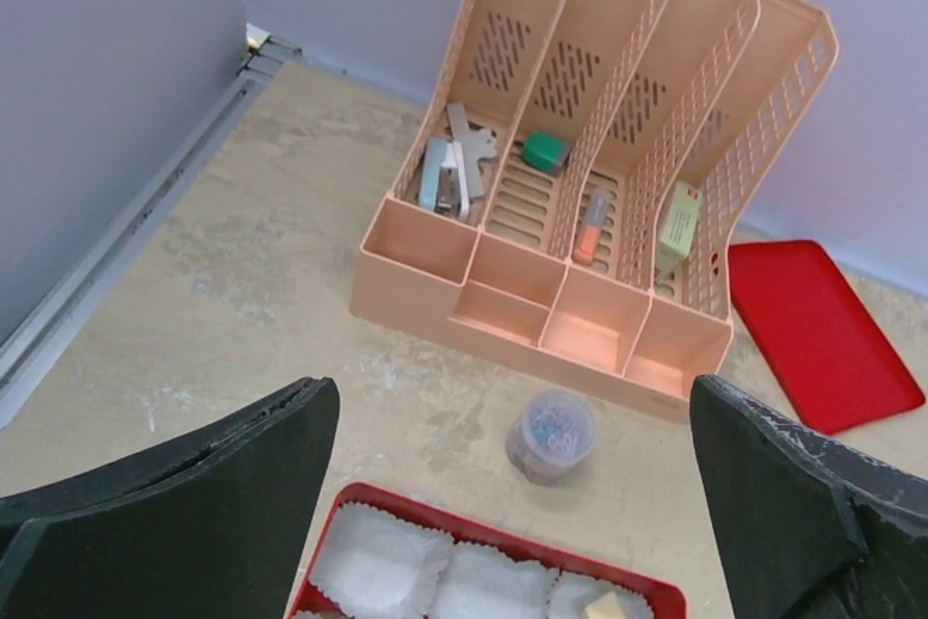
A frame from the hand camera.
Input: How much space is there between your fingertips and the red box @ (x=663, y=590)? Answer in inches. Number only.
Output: 13.6
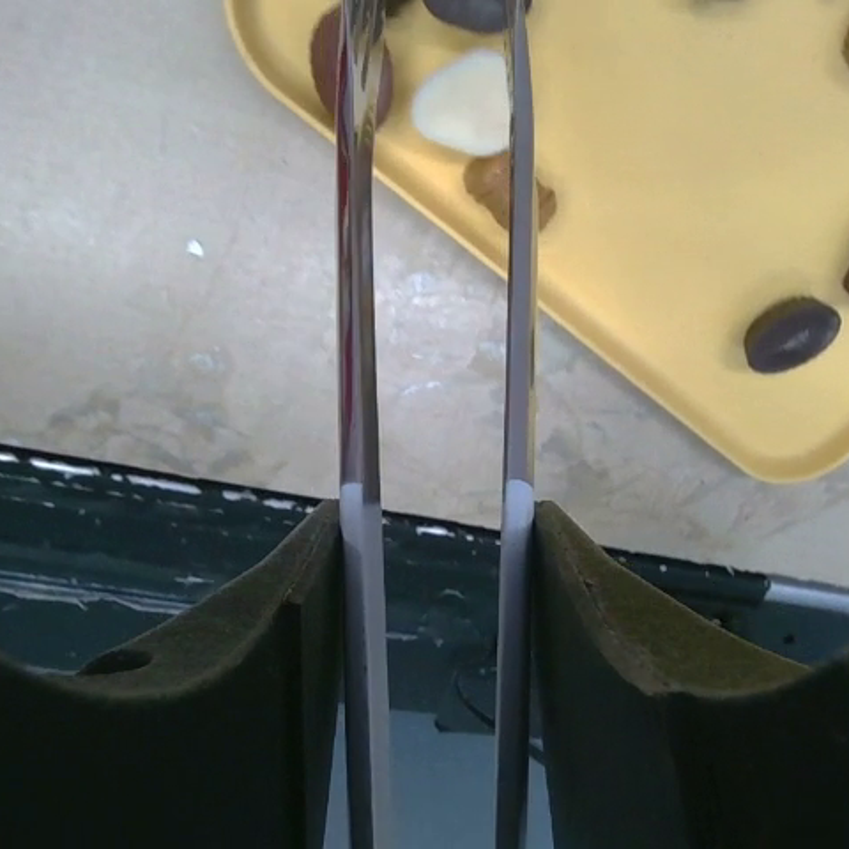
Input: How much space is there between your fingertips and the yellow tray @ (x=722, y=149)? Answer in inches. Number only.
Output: 7.8
